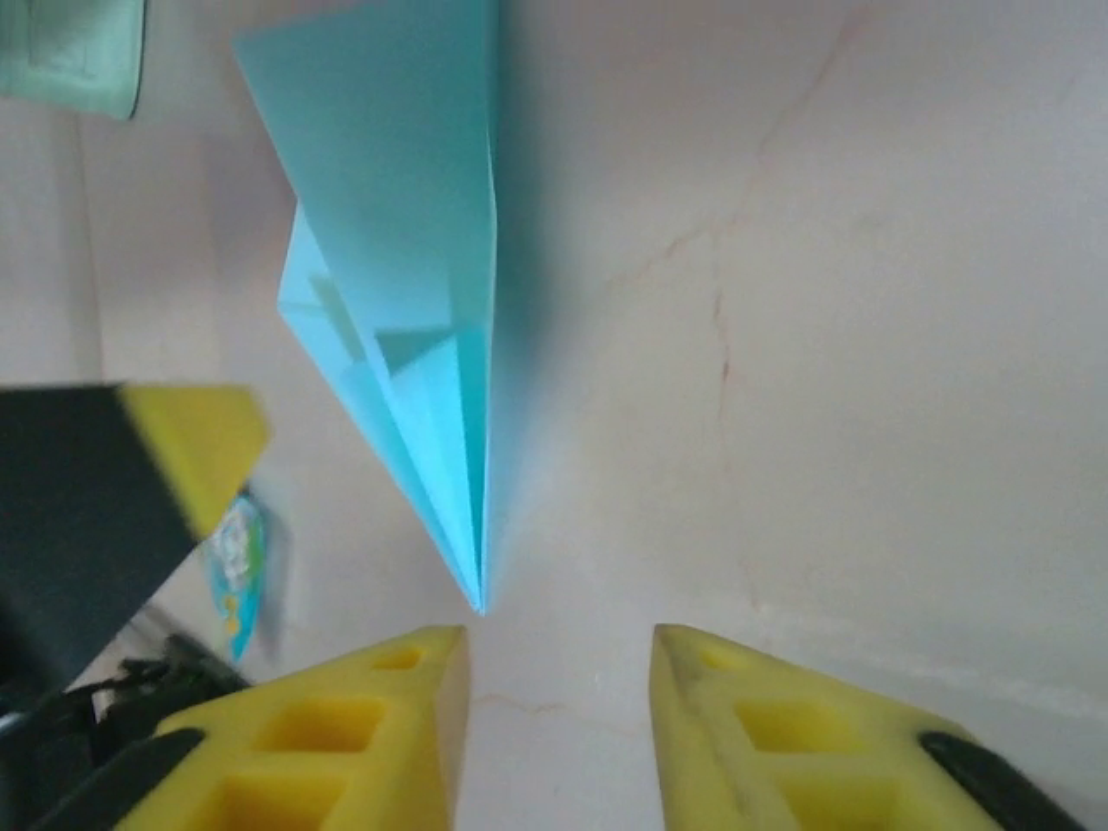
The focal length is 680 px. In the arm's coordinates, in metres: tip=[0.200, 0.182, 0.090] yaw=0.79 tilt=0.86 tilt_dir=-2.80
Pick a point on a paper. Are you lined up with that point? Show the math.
Paper: at (371, 94)
Spot straight below the gripper: (829, 535)
Gap right in the image ≈ -0.127 m
Gap up in the image ≈ 0.114 m
Image right, in the arm's axes = (cos(yaw), sin(yaw)) = (cos(0.79), sin(0.79)) = (0.704, 0.710)
Image up, in the arm's axes = (-sin(yaw), cos(yaw)) = (-0.710, 0.704)
Move = gap right · image right + gap up · image up = -0.127 · (0.704, 0.710) + 0.114 · (-0.710, 0.704) = (-0.170, -0.010) m
Goal = tip + move = (0.200, 0.182) + (-0.170, -0.010) = (0.030, 0.172) m
Distance to move = √((-0.170)² + (-0.010)²) = 0.170 m
Lined up (within 0.02 m)? 0.170 ≥ 0.02, so no
